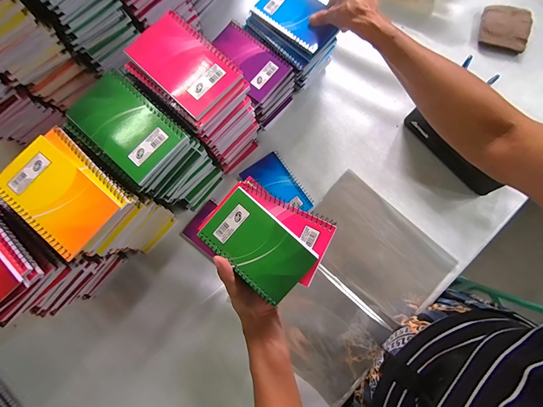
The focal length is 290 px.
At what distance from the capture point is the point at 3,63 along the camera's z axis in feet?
1.288

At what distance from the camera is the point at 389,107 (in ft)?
1.880

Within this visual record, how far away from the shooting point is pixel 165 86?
355mm

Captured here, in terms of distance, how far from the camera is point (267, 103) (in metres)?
0.479

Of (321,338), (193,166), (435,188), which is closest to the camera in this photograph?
(193,166)

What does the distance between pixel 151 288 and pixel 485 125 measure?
0.545 meters

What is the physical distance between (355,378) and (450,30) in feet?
2.331

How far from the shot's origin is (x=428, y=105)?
0.360 meters

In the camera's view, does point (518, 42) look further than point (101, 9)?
Yes

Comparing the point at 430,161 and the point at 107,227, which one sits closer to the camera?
the point at 107,227

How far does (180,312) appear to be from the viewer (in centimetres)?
50.5

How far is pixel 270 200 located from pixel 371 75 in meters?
0.398

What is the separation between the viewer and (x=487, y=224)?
529 millimetres

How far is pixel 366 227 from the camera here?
0.533 meters

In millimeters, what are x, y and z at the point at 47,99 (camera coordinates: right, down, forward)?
(-371, -172, 477)

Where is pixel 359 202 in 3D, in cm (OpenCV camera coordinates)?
(16.7, -0.2, 54.2)

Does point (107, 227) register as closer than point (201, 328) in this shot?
Yes

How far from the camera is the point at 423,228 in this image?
20.79 inches

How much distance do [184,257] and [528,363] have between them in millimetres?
467

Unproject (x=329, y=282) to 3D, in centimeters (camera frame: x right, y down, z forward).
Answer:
(10.3, 13.9, 50.9)

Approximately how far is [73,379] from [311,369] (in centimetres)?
41.8

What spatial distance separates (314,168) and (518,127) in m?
0.310

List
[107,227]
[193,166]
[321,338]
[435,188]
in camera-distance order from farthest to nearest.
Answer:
[435,188] → [321,338] → [193,166] → [107,227]
